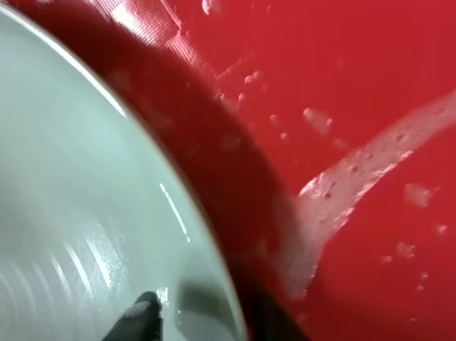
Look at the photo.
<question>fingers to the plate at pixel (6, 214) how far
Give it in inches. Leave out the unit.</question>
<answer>2.4</answer>
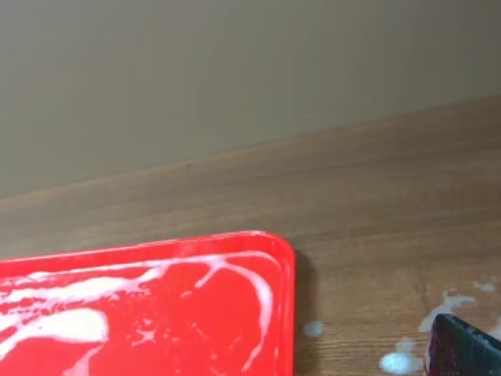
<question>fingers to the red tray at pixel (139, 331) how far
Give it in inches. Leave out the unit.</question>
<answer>11.6</answer>
